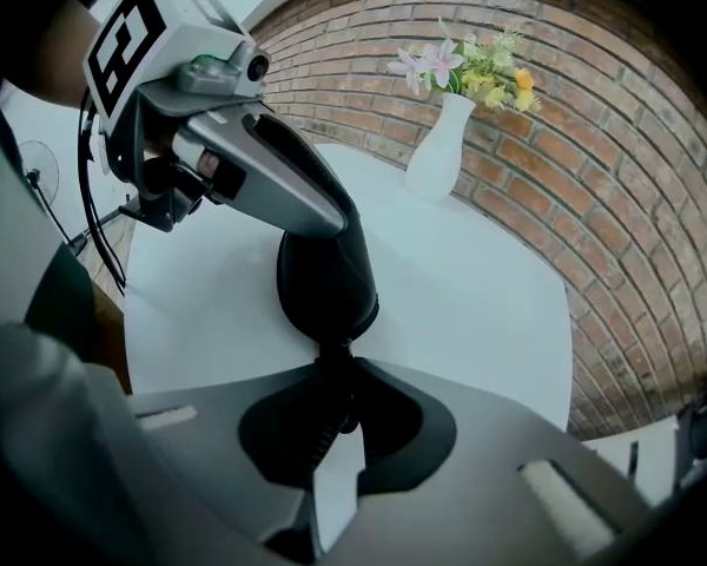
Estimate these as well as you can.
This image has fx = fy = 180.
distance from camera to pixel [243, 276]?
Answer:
About 15.6cm from the camera.
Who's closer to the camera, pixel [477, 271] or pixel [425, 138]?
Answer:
Pixel [477, 271], I think.
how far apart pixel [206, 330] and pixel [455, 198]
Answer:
51.8cm
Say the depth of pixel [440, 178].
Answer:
I'd say 28.3cm.
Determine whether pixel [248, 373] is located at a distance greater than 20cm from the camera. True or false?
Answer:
False.
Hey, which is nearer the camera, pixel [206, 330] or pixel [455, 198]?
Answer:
Pixel [206, 330], it seems.
